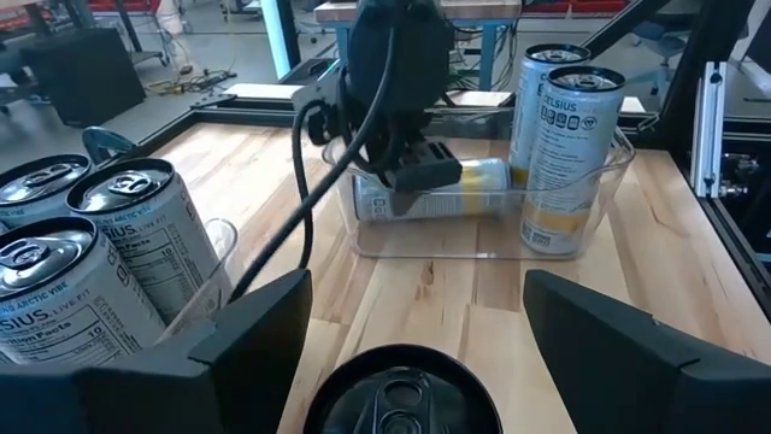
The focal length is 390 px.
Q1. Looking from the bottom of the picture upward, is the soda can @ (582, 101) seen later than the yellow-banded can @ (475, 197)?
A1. yes

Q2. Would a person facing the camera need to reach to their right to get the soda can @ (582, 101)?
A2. no

